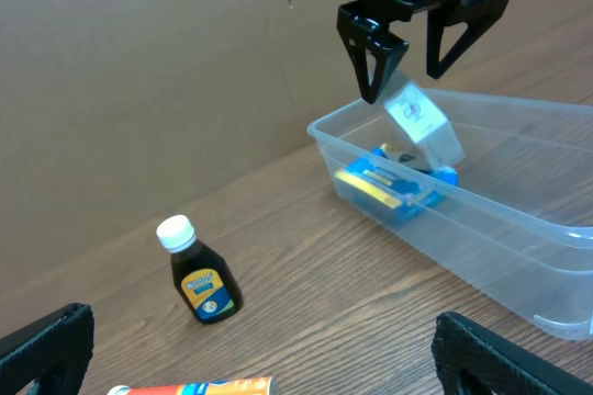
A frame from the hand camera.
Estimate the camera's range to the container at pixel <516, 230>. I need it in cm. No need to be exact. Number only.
21

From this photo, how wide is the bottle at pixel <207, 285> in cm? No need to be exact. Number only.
5

